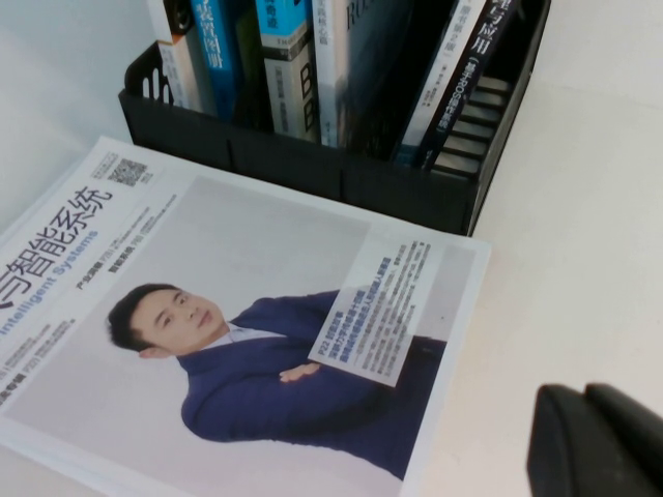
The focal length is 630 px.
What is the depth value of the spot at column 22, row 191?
51 cm

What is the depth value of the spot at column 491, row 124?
56 cm

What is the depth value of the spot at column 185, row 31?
44 cm

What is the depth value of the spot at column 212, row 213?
43 cm

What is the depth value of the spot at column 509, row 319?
42 cm

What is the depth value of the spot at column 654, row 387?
39 cm

